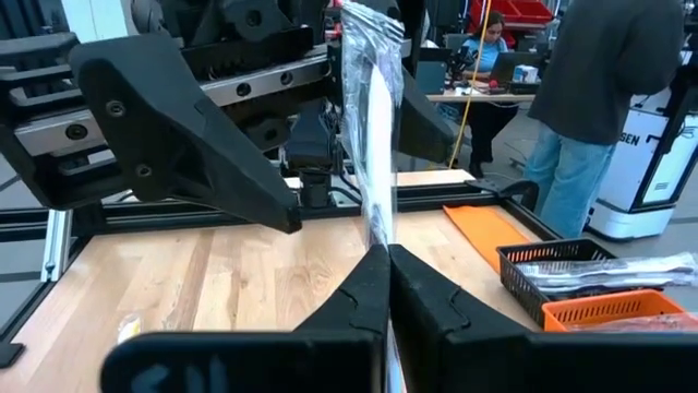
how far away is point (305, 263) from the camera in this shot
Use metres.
Roughly 0.513 metres.

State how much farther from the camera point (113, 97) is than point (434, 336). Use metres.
Roughly 0.047 metres.

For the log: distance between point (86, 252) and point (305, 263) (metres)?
Roughly 0.324 metres.

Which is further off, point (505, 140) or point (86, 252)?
Point (505, 140).

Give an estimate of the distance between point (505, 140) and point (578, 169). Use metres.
Roughly 2.212 metres.

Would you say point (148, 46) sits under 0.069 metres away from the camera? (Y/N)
N.

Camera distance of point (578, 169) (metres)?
Roughly 1.692 metres.

